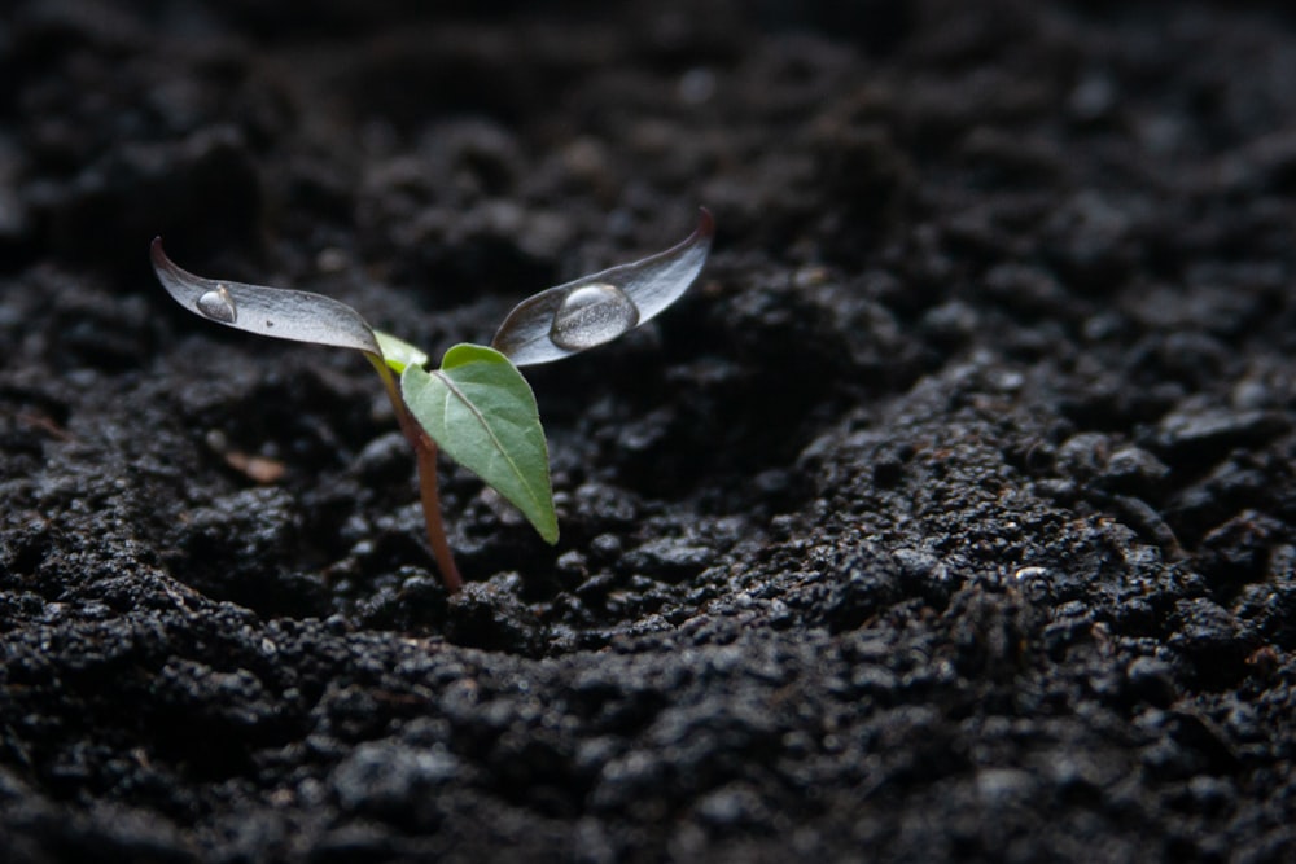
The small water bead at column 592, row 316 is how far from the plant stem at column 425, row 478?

approx. 1.2 centimeters

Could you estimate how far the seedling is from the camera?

approx. 7.3 centimeters

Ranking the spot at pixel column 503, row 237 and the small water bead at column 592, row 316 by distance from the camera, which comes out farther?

the spot at pixel column 503, row 237

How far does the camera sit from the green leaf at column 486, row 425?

approx. 7.2 centimeters

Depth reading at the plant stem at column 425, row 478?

approx. 7.8 centimeters

